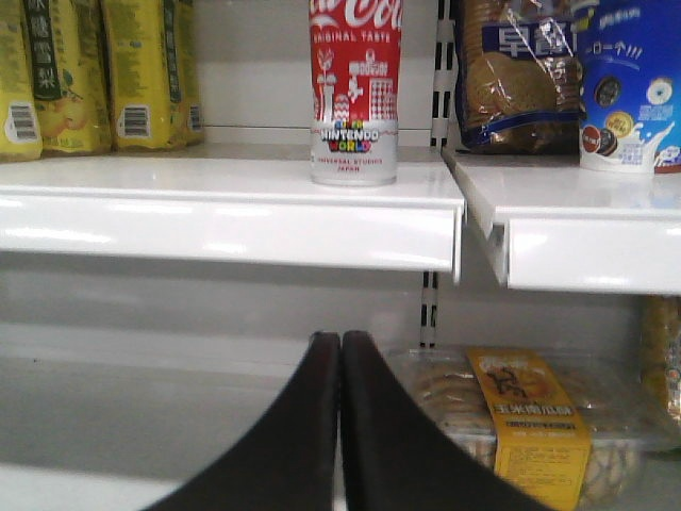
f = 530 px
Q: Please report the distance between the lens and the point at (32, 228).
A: 0.280 meters.
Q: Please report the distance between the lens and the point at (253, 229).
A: 0.264 meters.
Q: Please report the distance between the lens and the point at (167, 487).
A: 0.489 meters.
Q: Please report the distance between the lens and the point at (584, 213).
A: 0.228 meters.
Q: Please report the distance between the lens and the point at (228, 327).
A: 0.678 meters.
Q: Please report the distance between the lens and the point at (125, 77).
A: 0.487 meters.
